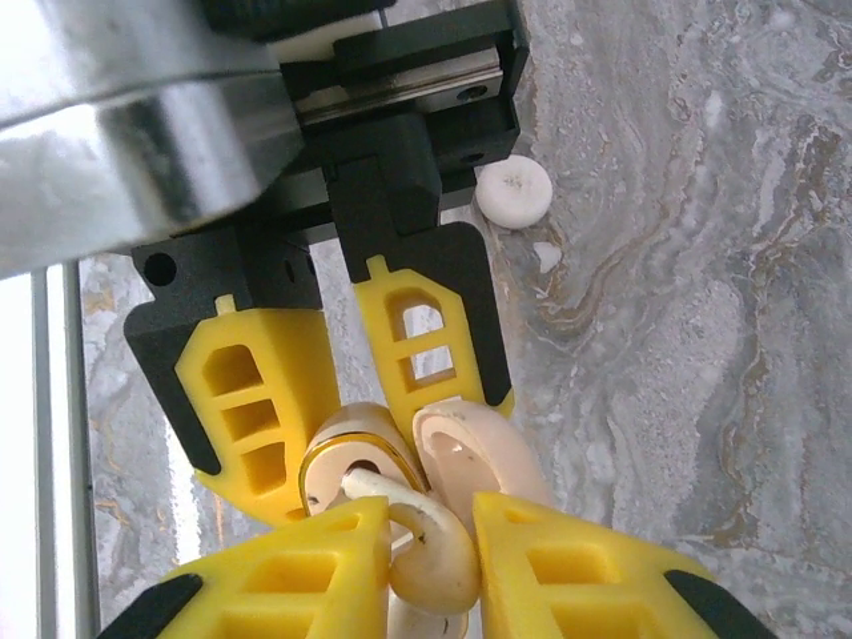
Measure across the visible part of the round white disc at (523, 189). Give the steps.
Real size ≈ 4.9 cm
Edge pixels: (478, 207), (549, 180)
Apparent size = √((549 - 478)² + (207 - 180)²) = 76 px
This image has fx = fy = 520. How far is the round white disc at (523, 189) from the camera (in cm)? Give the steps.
Distance from the camera = focal length × real size / apparent size = 520 × 4.9 / 76 = 33.5 cm
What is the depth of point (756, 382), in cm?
32.8
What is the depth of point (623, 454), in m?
0.310
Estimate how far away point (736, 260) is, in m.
0.349
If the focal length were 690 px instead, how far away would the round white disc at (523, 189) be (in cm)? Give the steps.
Distance from the camera = focal length × real size / apparent size = 690 × 4.9 / 76 = 44.5 cm
